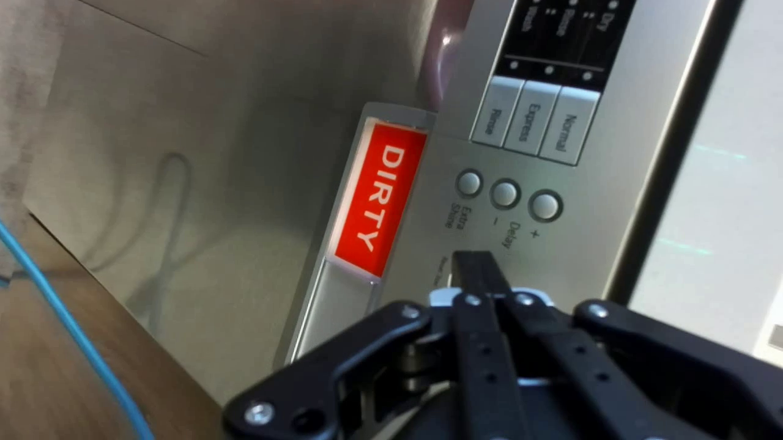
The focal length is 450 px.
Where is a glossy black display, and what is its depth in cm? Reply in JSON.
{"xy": [563, 36], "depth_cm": 18.5}
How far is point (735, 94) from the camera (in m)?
0.155
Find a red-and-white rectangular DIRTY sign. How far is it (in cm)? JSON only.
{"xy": [380, 199], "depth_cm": 23.9}
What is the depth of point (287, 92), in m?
0.312
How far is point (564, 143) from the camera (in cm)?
17.9
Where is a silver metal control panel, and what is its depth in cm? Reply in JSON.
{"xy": [599, 189], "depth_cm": 17.2}
